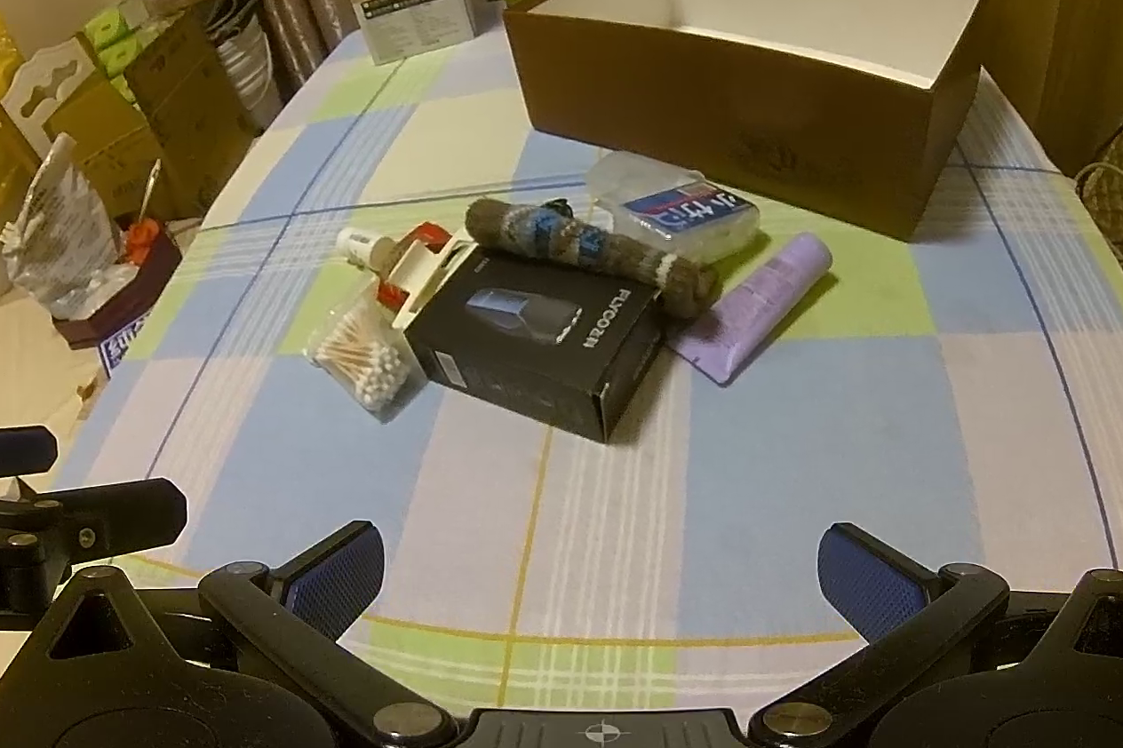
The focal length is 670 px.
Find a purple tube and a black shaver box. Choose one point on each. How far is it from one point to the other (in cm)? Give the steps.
Purple tube: at (767, 305), depth ~ 36.8 cm
Black shaver box: at (542, 331), depth ~ 34.7 cm
Difference in the image plane ~ 12.6 cm
Depth difference = 36.8 - 34.7 = 2.1 cm
Distance = sqrt(difference in the image plane**2 + depth difference**2) = sqrt(12.6**2 + 2.1**2) = 12.8 cm
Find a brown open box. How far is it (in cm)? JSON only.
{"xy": [736, 109], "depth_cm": 41.8}
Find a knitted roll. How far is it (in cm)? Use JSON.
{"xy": [595, 256], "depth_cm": 35.7}
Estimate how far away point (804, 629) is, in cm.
26.8
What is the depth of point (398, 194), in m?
0.54
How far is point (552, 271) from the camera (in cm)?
37.6
